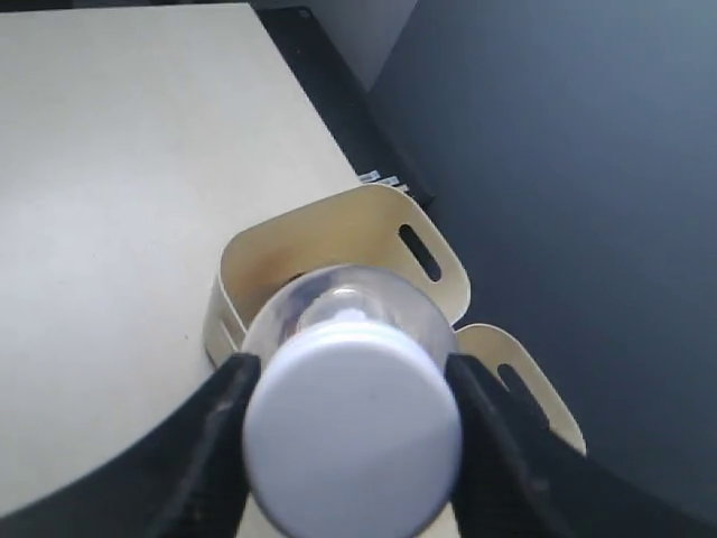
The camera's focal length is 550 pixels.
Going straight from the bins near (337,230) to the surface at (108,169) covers 27.8 cm.
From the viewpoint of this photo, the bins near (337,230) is 63.5 cm away.
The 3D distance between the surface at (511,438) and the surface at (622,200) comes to 82.2 cm.
